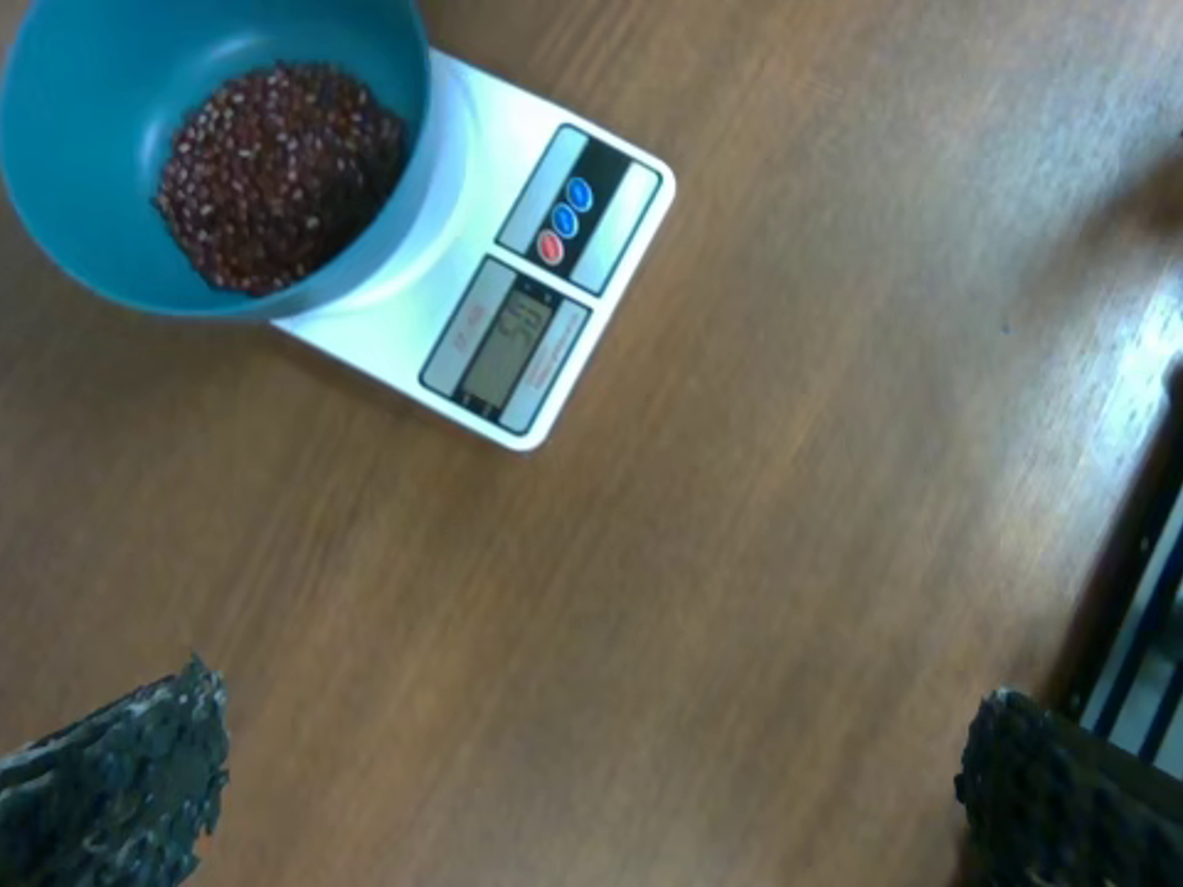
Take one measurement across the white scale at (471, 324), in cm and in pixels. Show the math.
True size ≈ 15.3 cm
Opposite edges: (405, 392), (558, 105)
Size in pixels = sqrt((558 - 405)^2 + (392 - 105)^2) = 325 px
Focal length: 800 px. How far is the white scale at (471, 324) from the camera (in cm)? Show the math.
Depth = focal length * true size / size in pixels = 800 * 15.3 / 325 = 37.7 cm
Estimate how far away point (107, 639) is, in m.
0.373
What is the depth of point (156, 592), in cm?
37.5
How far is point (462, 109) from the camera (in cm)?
37.3
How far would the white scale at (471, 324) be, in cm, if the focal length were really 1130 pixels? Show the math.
Depth = focal length * true size / size in pixels = 1130 * 15.3 / 325 = 53.2 cm
